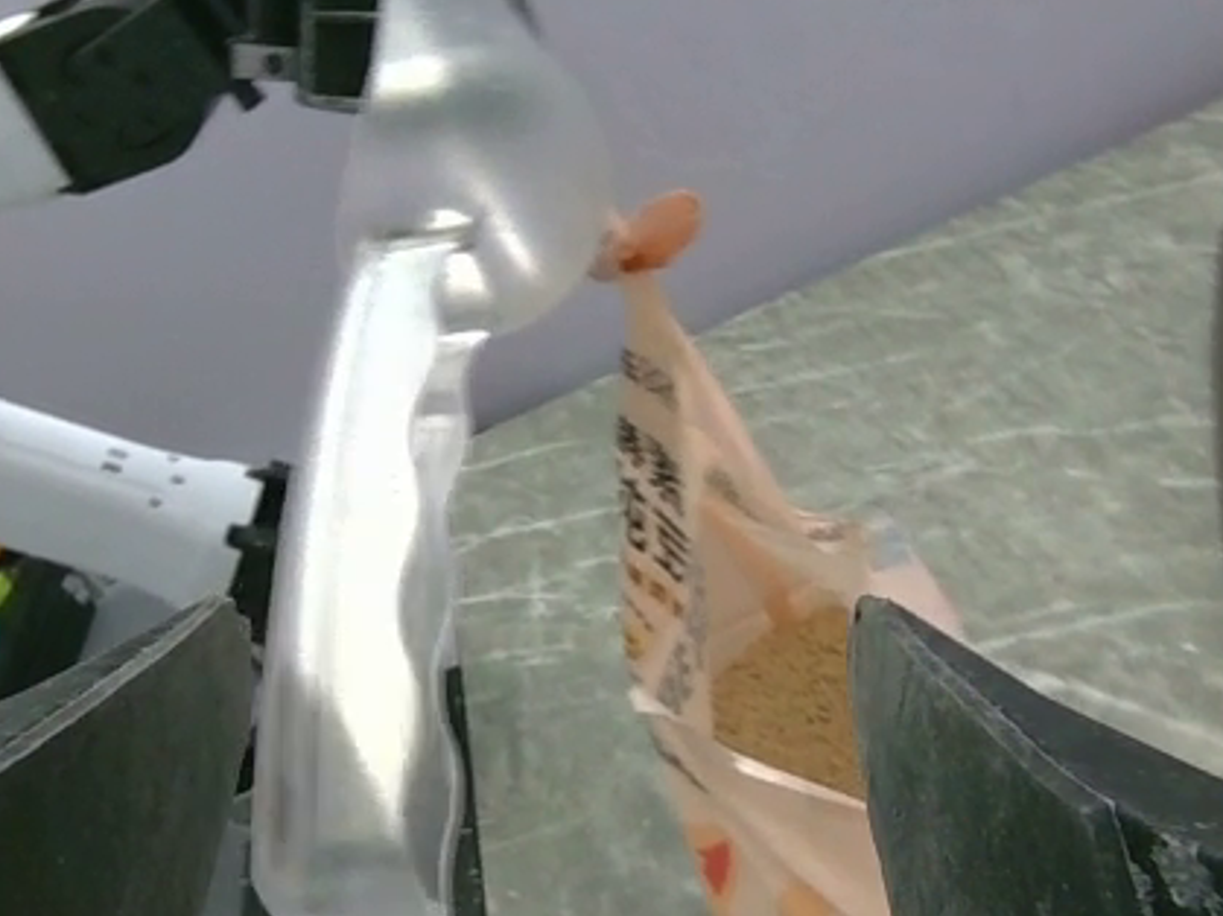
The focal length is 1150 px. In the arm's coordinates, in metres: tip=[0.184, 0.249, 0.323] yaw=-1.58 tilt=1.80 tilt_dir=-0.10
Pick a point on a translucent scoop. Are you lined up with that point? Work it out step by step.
Translucent scoop: at (480, 170)
Spot straight below the gripper: below the picture
Error right in the picture ≈ -0.004 m
Error up in the picture ≈ 0.087 m
Picture right, in the arm's axes = (cos(yaw), sin(yaw)) = (cos(-1.58), sin(-1.58)) = (-0.009, -1.000)
Picture up, in the arm's axes = (-sin(yaw), cos(yaw)) = (1.000, -0.009)
Move = error right × picture right + error up × picture up = -0.004 × (-0.009, -1.000) + 0.087 × (1.000, -0.009) = (0.087, 0.003) m
Goal = tip + move = (0.184, 0.249) + (0.087, 0.003) = (0.271, 0.252) m
Distance to move = √(0.087² + 0.003²) = 0.087 m
Lined up (within 0.02 m)? 0.087 ≥ 0.02, so no
